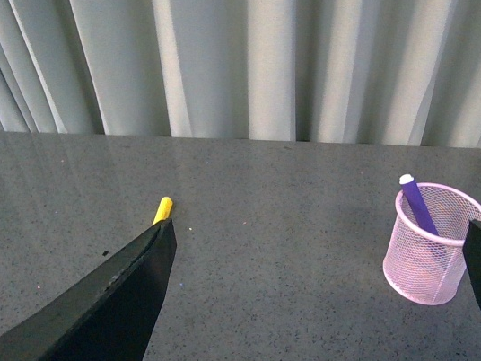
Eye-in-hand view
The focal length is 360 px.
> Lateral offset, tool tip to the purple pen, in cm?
right 11.7 centimeters
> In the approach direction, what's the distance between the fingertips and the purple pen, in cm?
roughly 22.2 centimeters
